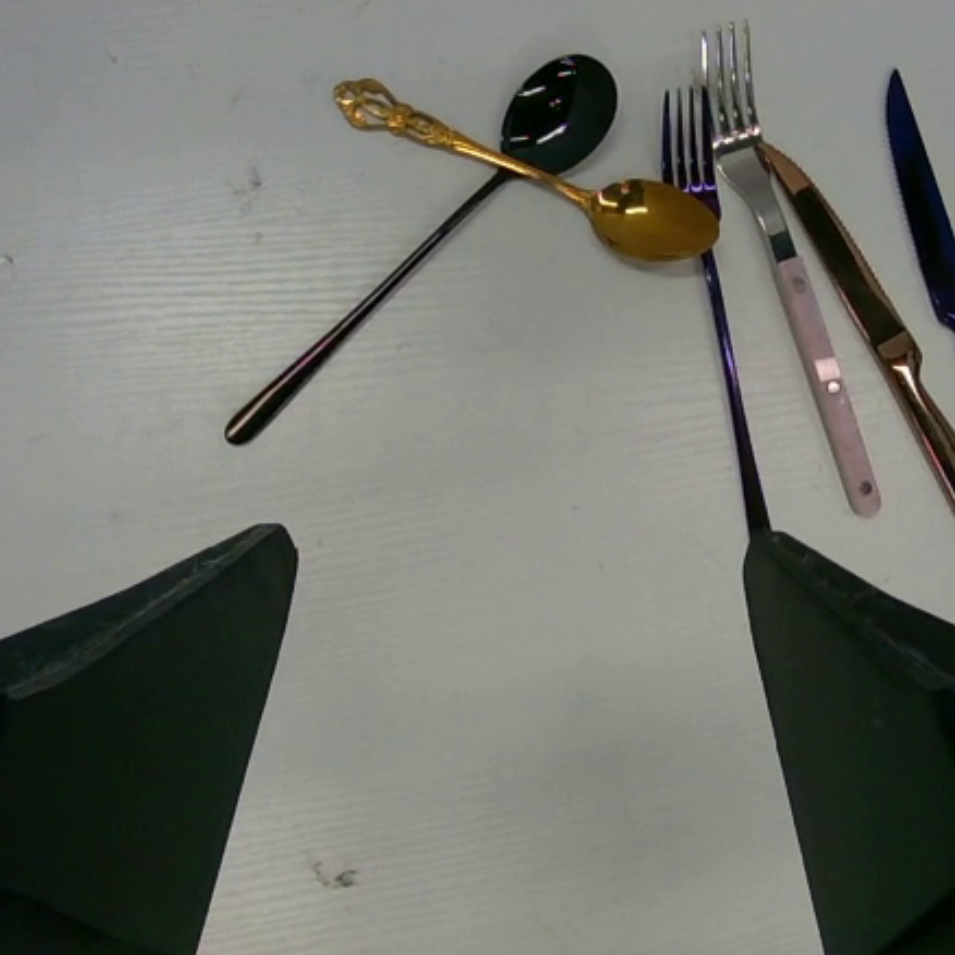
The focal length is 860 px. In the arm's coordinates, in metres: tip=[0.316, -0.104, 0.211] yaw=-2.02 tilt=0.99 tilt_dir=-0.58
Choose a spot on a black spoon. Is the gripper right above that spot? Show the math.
Black spoon: pixel (561, 114)
Spot straight below the gripper: (442, 537)
Gap right in the picture ≈ 0.043 m
Gap up in the picture ≈ 0.166 m
Picture right, in the arm's axes = (cos(yaw), sin(yaw)) = (cos(-2.02), sin(-2.02)) = (-0.434, -0.901)
Picture up, in the arm's axes = (-sin(yaw), cos(yaw)) = (0.901, -0.434)
Move = gap right · picture right + gap up · picture up = 0.043 · (-0.434, -0.901) + 0.166 · (0.901, -0.434) = (0.131, -0.111) m
Target = tip + move = (0.316, -0.104) + (0.131, -0.111) = (0.447, -0.215) m
Length of the move = √(0.131² + (-0.111)²) = 0.172 m
Lined up (within 0.02 m)? 0.172 ≥ 0.02, so no
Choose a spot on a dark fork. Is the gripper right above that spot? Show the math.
Dark fork: pixel (685, 136)
Spot straight below the gripper: (442, 537)
Gap right in the picture ≈ 0.099 m
Gap up in the picture ≈ 0.169 m
Picture right, in the arm's axes = (cos(yaw), sin(yaw)) = (cos(-2.02), sin(-2.02)) = (-0.434, -0.901)
Picture up, in the arm's axes = (-sin(yaw), cos(yaw)) = (0.901, -0.434)
Move = gap right · picture right + gap up · picture up = 0.099 · (-0.434, -0.901) + 0.169 · (0.901, -0.434) = (0.109, -0.163) m
Target = tip + move = (0.316, -0.104) + (0.109, -0.163) = (0.425, -0.267) m
Length of the move = √(0.109² + (-0.163)²) = 0.196 m
Lined up (within 0.02 m)? 0.196 ≥ 0.02, so no
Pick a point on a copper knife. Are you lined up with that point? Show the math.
Copper knife: pixel (890, 339)
Spot straight below the gripper: (442, 537)
Gap right in the picture ≈ 0.193 m
Gap up in the picture ≈ 0.086 m
Picture right, in the arm's axes = (cos(yaw), sin(yaw)) = (cos(-2.02), sin(-2.02)) = (-0.434, -0.901)
Picture up, in the arm's axes = (-sin(yaw), cos(yaw)) = (0.901, -0.434)
Move = gap right · picture right + gap up · picture up = 0.193 · (-0.434, -0.901) + 0.086 · (0.901, -0.434) = (-0.006, -0.211) m
Target = tip + move = (0.316, -0.104) + (-0.006, -0.211) = (0.310, -0.315) m
Length of the move = √((-0.006)² + (-0.211)²) = 0.211 m
Lined up (within 0.02 m)? 0.211 ≥ 0.02, so no
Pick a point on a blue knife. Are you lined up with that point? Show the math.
Blue knife: pixel (938, 256)
Spot straight below the gripper: (442, 537)
Gap right in the picture ≈ 0.216 m
Gap up in the picture ≈ 0.124 m
Picture right, in the arm's axes = (cos(yaw), sin(yaw)) = (cos(-2.02), sin(-2.02)) = (-0.434, -0.901)
Picture up, in the arm's axes = (-sin(yaw), cos(yaw)) = (0.901, -0.434)
Move = gap right · picture right + gap up · picture up = 0.216 · (-0.434, -0.901) + 0.124 · (0.901, -0.434) = (0.018, -0.248) m
Target = tip + move = (0.316, -0.104) + (0.018, -0.248) = (0.334, -0.352) m
Length of the move = √(0.018² + (-0.248)²) = 0.249 m
Lined up (within 0.02 m)? 0.249 ≥ 0.02, so no
